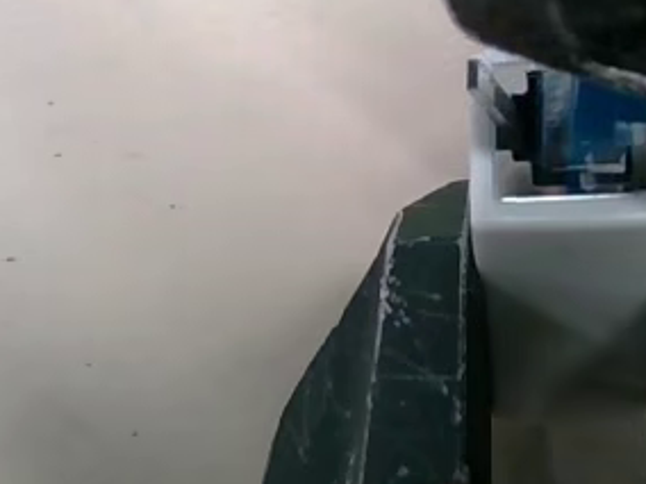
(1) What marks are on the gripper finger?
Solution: It has pale scratches and scuffs, especially along its edges.
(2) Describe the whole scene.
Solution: A dark, scratched gripper finger reaches up from the bottom of the view, next to a white box-like container with blue and black items inside. Another dark, blurry part juts in at the top right. The rest is a plain pale surface with a few small dark specks.
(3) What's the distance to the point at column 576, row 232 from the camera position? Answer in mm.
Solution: 68
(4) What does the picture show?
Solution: A close view of a scuffed dark gripper finger beside a white container holding blue and black items, over a pale surface.
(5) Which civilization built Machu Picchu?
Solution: The Inca civilization built Machu Picchu.
